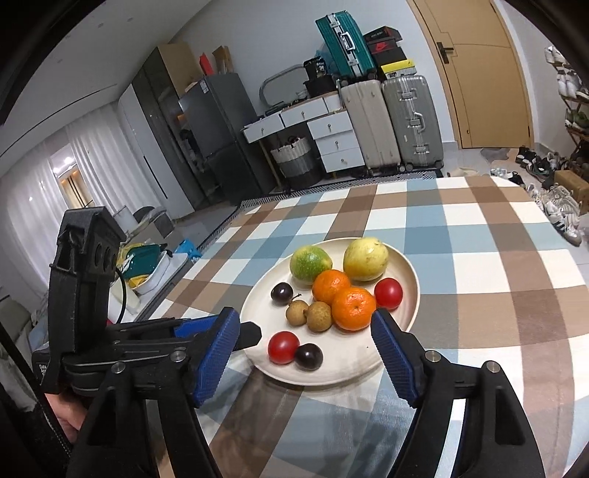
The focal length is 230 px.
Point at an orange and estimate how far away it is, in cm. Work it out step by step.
Location: (354, 304)
Opposite edges: (344, 328), (361, 288)
Apparent size = √((361 - 344)² + (328 - 288)²) = 43 px
True size ≈ 4.1 cm
Distance = focal length · true size / apparent size = 230 · 4.1 / 43 = 21.9 cm
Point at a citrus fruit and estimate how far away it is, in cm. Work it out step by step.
Location: (309, 261)
Opposite edges: (293, 276), (324, 250)
Apparent size = √((324 - 293)² + (276 - 250)²) = 40 px
True size ≈ 4.9 cm
Distance = focal length · true size / apparent size = 230 · 4.9 / 40 = 28.2 cm
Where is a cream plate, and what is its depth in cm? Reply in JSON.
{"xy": [348, 354], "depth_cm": 19.6}
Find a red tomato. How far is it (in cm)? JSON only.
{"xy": [283, 344], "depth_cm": 19.8}
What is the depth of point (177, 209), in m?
3.51
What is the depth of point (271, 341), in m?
0.20
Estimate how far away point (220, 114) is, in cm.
206.4
